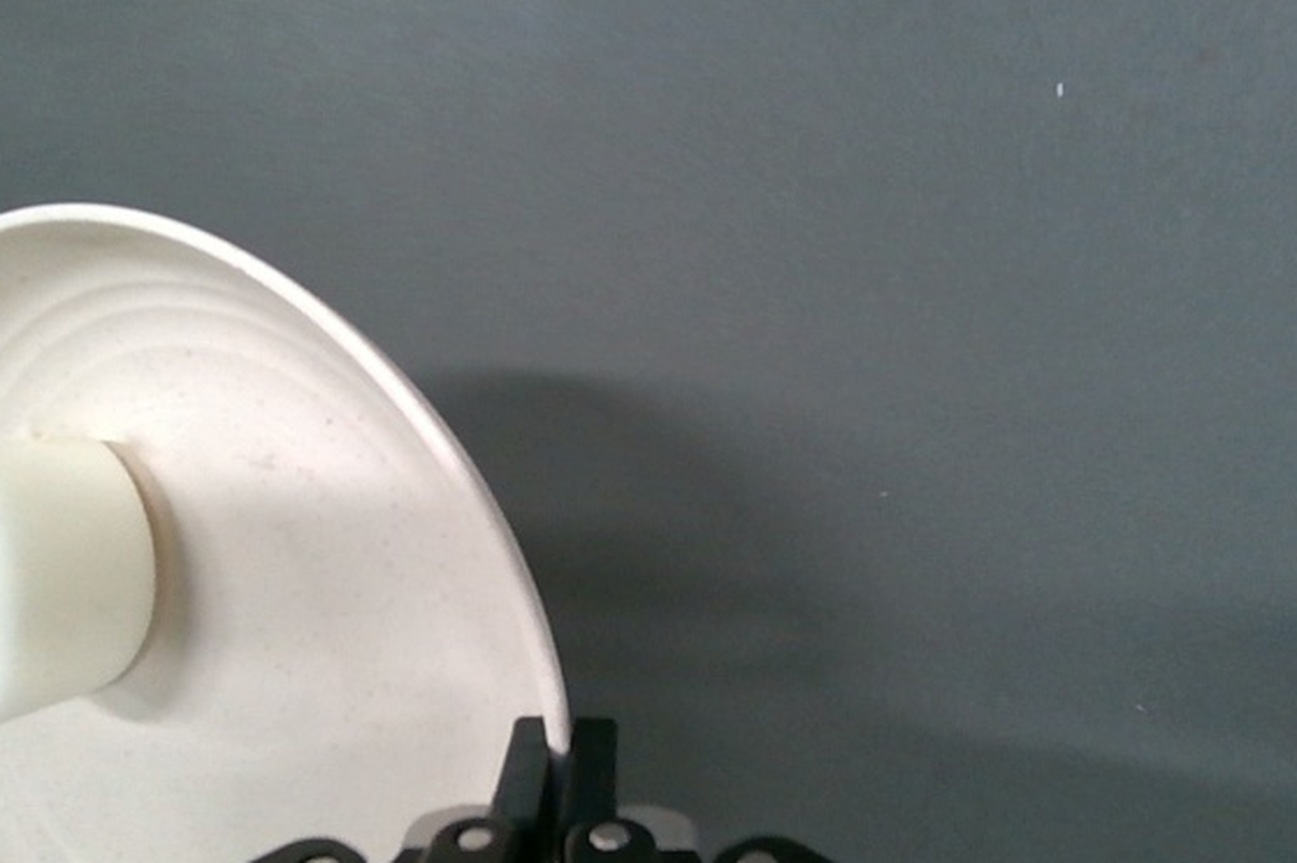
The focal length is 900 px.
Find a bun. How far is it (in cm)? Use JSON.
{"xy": [22, 581], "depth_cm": 16.5}
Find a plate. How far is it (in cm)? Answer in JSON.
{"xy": [319, 673], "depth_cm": 18.4}
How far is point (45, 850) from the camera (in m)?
0.21
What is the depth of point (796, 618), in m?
0.26
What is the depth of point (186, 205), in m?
0.28
